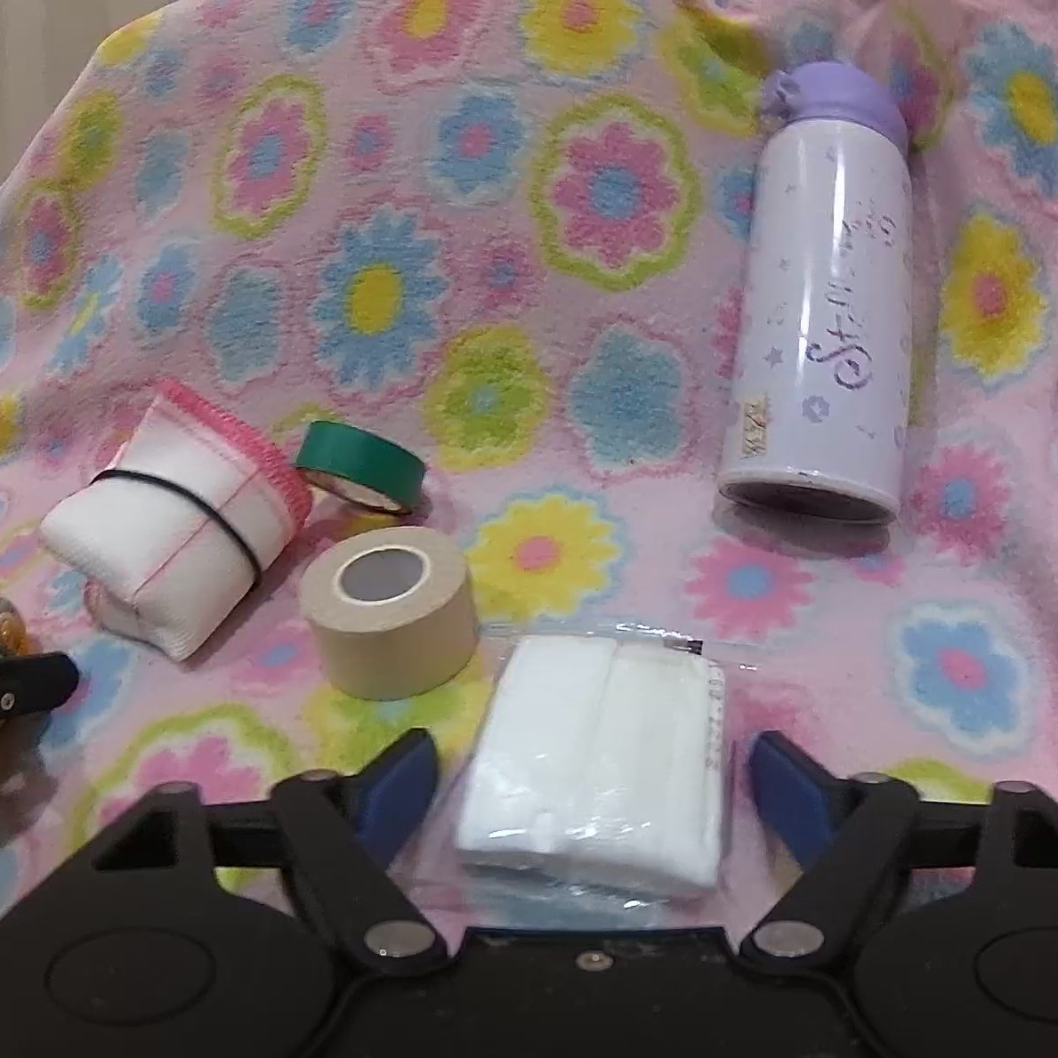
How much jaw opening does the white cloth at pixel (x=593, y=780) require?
approximately 4.4 cm
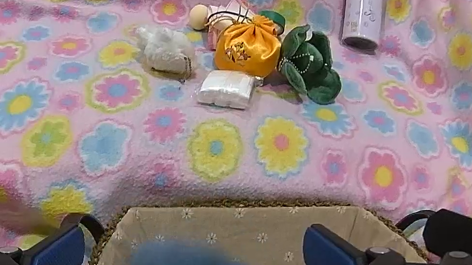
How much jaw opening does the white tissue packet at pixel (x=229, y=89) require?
approximately 5.1 cm
